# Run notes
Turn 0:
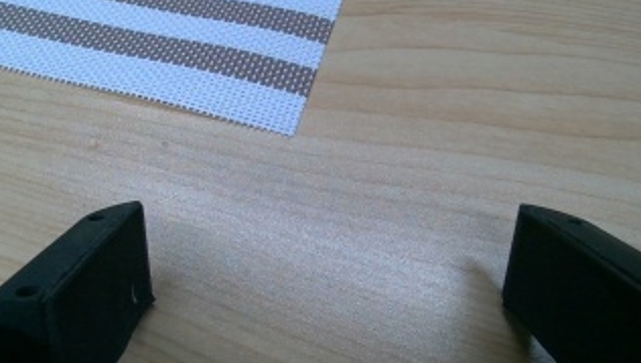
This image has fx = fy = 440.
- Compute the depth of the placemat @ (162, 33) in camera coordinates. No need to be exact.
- 140 mm.
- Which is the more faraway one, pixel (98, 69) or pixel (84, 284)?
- Pixel (98, 69).
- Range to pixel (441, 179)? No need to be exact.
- 119 mm.
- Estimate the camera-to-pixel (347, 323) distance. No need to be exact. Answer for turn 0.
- 98 mm.
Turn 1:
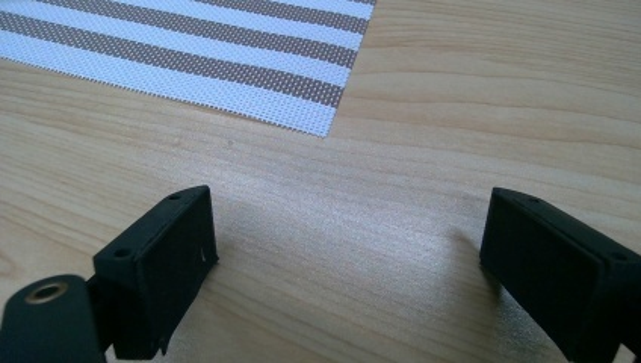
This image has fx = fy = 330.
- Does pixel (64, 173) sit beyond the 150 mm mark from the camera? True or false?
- False.
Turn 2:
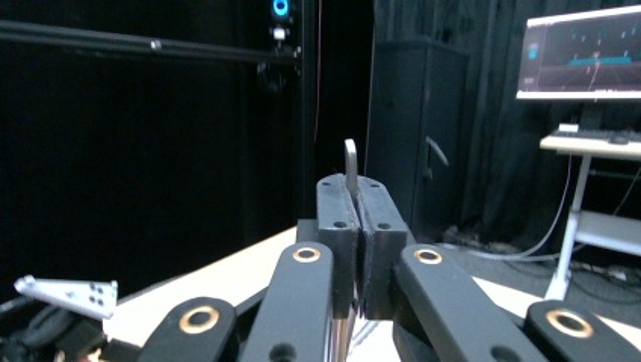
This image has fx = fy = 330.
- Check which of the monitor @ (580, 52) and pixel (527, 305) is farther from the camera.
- The monitor @ (580, 52).
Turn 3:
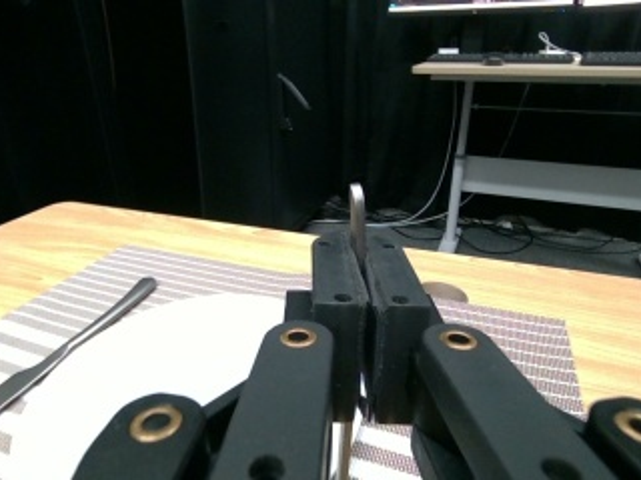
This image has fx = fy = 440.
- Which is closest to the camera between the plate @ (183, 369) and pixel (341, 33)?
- The plate @ (183, 369).
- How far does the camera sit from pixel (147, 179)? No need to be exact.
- 1527 mm.
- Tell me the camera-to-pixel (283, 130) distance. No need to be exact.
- 1550 mm.
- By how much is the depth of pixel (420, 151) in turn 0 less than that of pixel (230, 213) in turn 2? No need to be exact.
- 1325 mm.
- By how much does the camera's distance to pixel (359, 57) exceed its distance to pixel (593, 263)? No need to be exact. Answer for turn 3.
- 279 mm.
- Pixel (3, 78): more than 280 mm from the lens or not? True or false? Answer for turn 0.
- False.
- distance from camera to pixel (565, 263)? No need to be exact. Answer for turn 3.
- 1653 mm.
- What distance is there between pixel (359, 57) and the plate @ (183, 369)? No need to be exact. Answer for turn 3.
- 1876 mm.
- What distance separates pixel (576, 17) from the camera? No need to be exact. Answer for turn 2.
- 1380 mm.
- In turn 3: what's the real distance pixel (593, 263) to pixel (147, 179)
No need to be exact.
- 1676 mm.
